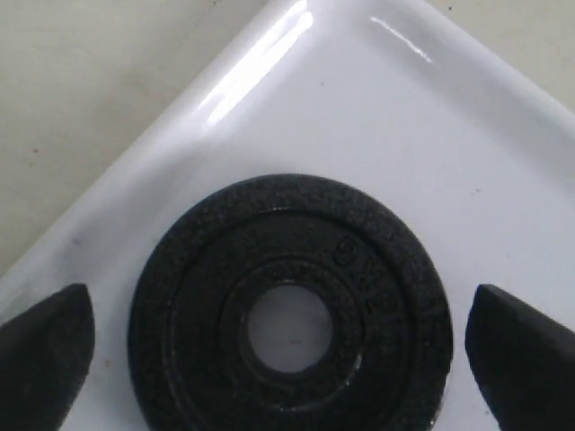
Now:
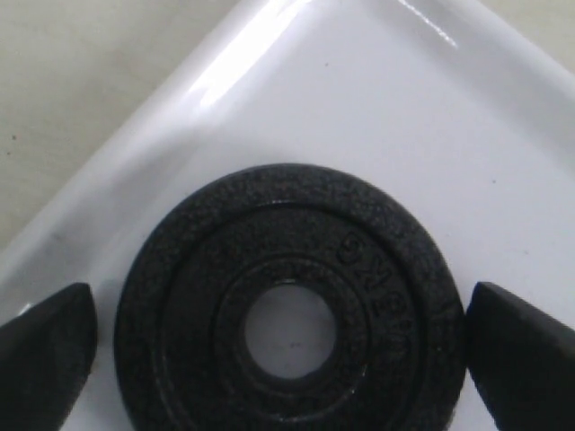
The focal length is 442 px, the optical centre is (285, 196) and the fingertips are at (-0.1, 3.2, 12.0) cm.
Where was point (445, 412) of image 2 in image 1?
[433, 402]
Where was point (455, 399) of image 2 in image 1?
[442, 389]
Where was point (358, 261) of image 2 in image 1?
[353, 263]
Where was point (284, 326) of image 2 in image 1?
[283, 325]
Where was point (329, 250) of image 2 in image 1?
[325, 253]
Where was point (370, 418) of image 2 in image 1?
[364, 407]
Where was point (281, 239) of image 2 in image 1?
[281, 243]
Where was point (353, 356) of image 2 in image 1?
[348, 350]
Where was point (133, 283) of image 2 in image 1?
[145, 283]
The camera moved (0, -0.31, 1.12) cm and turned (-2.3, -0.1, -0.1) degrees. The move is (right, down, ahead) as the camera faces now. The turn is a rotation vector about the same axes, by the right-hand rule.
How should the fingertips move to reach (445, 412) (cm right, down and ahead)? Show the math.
Match in image 1: (433, 402)
Lens distortion: small
Without the rotation = (433, 402) rotated by (2.3, 0.1, 0.1) degrees = (431, 381)
Shift in y = 381 − 412 = -31 px
Pixels from centre = 381 − 196 = 185 px
Depth = (focal length × move down − pixels from centre × move ahead) / shift = (442 × (-0.31) − 185 × 1.12) / (-31) = (-137.02 − 207.2) / (-31) = -344.22 / (-31) = 11.1 cm
Right of the camera = (x − centre x) × depth / focal length = (445 − 285) × 11.1 / 442 = 4.0 cm
Down from the camera = (y − centre y) × depth / focal length = (412 − 196) × 11.1 / 442 = 5.4 cm
Offset = (right, down, depth) − fingertips = (4.0, 5.4, 11.1) − (-0.1, 3.2, 12.0) = (4.1, 2.2, -0.9) cm
Between the fingers? maybe
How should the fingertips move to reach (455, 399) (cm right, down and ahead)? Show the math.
Match in image 1: (442, 389)
Lens distortion: small
Without the rotation = (442, 389) rotated by (2.3, 0.1, 0.1) degrees = (440, 369)
Shift in y = 369 − 399 = -30 px
Pixels from centre = 369 − 196 = 173 px
Depth = (focal length × move down − pixels from centre × move ahead) / shift = (442 × (-0.31) − 173 × 1.12) / (-30) = (-137.02 − 193.76) / (-30) = -330.78 / (-30) = 11.0 cm
Right of the camera = (x − centre x) × depth / focal length = (455 − 285) × 11.0 / 442 = 4.2 cm
Down from the camera = (y − centre y) × depth / focal length = (399 − 196) × 11.0 / 442 = 5.1 cm
Offset = (right, down, depth) − fingertips = (4.2, 5.1, 11.0) − (-0.1, 3.2, 12.0) = (4.3, 1.9, -1.0) cm
Between the fingers? maybe
